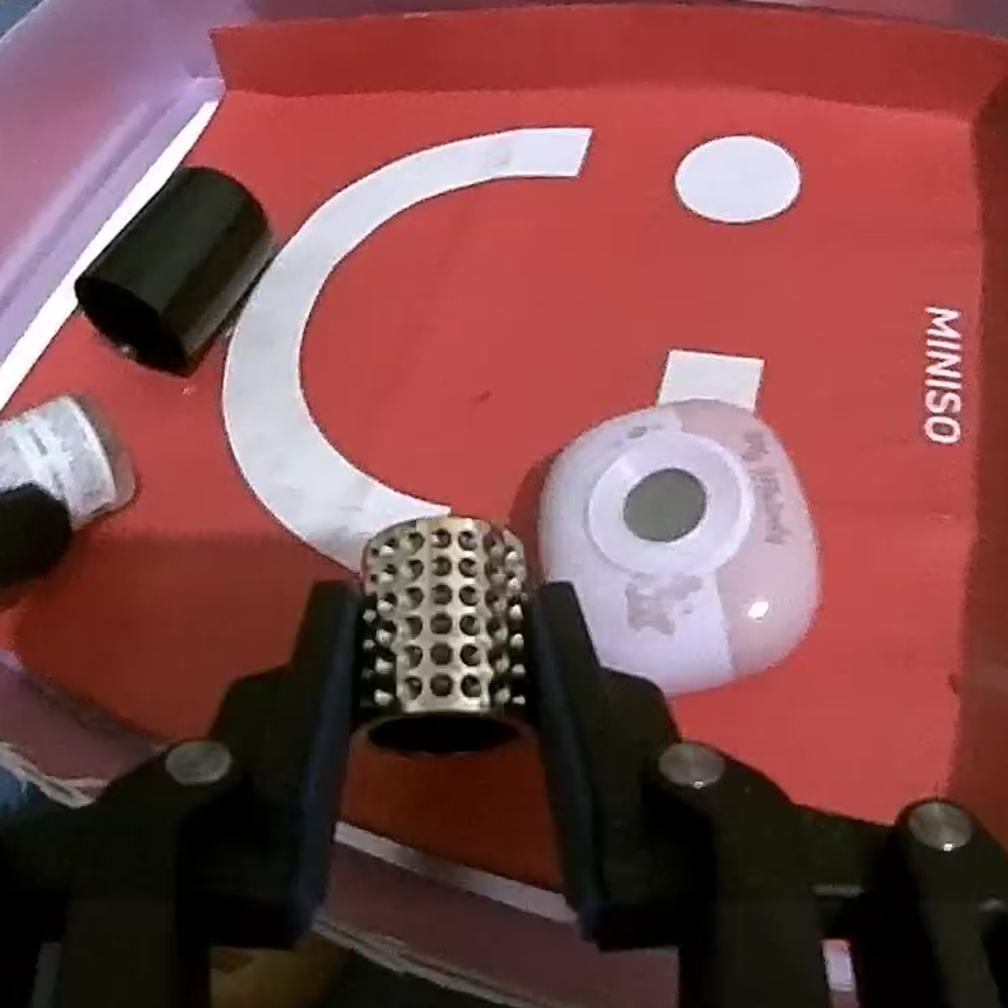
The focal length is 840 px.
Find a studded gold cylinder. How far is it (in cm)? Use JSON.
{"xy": [439, 580], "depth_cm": 11.3}
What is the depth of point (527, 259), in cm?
20.4
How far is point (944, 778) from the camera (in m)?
0.108
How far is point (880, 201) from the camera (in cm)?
18.2
